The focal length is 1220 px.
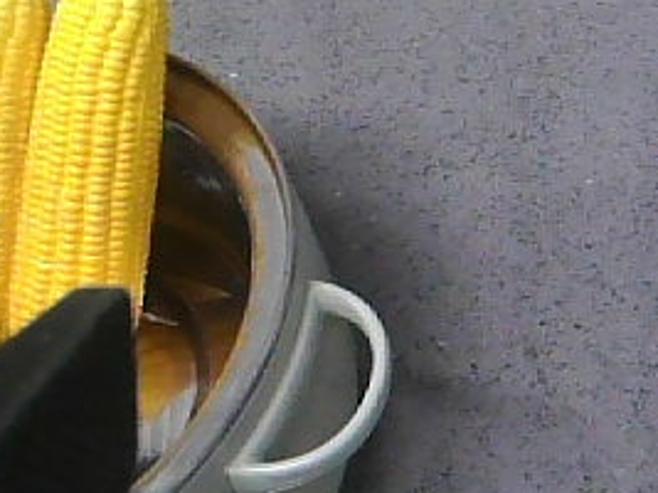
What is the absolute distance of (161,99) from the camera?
46.2 centimetres

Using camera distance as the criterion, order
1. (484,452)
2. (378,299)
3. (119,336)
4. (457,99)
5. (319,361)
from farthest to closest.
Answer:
1. (457,99)
2. (378,299)
3. (484,452)
4. (319,361)
5. (119,336)

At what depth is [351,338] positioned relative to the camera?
0.46 meters

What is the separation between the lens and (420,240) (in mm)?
569

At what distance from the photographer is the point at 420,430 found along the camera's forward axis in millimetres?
515

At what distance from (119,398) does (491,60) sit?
0.53m

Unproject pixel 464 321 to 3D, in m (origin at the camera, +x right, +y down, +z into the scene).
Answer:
(0.060, 0.033, 0.539)

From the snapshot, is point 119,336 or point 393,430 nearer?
point 119,336

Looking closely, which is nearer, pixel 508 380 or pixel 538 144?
pixel 508 380

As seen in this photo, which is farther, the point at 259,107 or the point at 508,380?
the point at 259,107

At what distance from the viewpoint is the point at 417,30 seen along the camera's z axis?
64.7 cm

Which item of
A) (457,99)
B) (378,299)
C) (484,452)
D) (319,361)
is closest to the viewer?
(319,361)

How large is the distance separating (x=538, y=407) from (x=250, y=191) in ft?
0.52

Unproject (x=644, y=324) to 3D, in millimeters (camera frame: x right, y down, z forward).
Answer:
(136, 34, 522)

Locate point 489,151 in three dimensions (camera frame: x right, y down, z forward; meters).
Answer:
(0.078, -0.045, 0.592)

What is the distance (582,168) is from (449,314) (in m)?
0.10

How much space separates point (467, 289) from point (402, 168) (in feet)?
0.26

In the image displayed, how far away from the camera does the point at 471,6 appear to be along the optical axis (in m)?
0.65

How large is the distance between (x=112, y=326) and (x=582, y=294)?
1.449ft

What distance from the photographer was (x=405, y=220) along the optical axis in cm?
57.7

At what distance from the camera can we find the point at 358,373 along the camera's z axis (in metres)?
0.48

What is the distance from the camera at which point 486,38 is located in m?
0.64

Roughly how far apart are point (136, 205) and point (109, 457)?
35.3 cm
